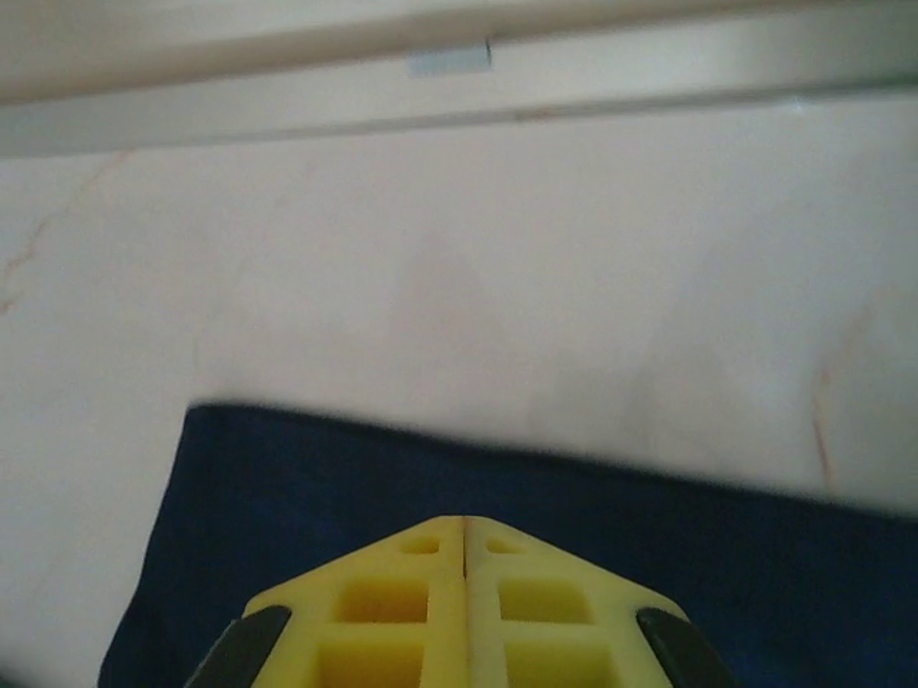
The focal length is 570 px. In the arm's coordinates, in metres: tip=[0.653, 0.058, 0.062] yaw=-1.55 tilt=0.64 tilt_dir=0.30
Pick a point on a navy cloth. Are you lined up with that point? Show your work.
Navy cloth: at (801, 588)
Where the gripper would land, going straight down: (494, 515)
Offset right in the picture ≈ 0.063 m
Offset up in the picture ≈ -0.012 m
Picture right, in the arm's axes = (cos(yaw), sin(yaw)) = (cos(-1.55), sin(-1.55)) = (0.021, -1.000)
Picture up, in the arm's axes = (-sin(yaw), cos(yaw)) = (1.000, 0.021)
Move = offset right · picture right + offset up · picture up = 0.063 · (0.021, -1.000) + (-0.012) · (1.000, 0.021) = (-0.011, -0.063) m
Target = tip + move = (0.653, 0.058) + (-0.011, -0.063) = (0.642, -0.005) m
Distance to move = √((-0.011)² + (-0.063)²) = 0.064 m
Lined up (within 0.02 m)? 0.064 ≥ 0.02, so no
